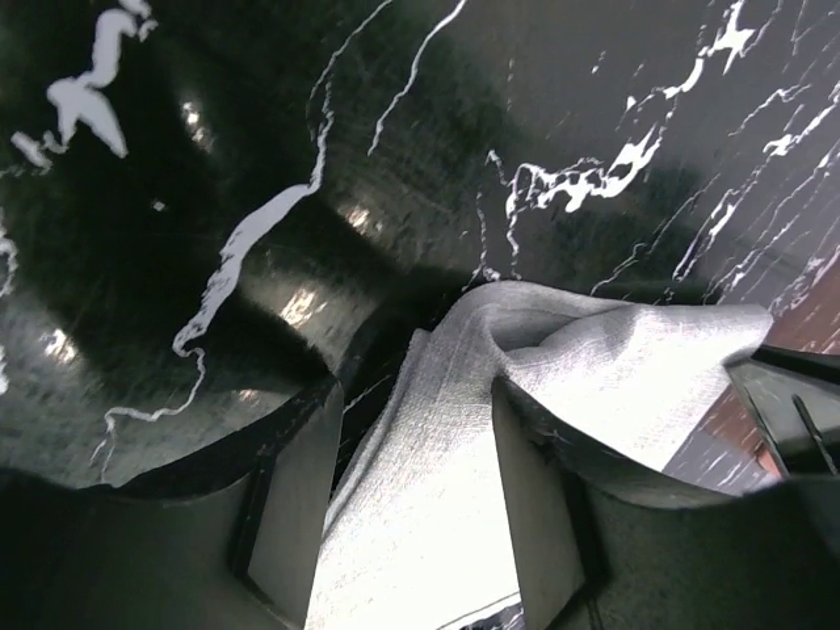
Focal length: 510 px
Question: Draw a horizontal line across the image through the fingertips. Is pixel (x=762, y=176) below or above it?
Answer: above

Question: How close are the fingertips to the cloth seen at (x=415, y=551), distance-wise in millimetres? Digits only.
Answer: 134

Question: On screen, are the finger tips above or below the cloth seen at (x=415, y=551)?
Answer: above

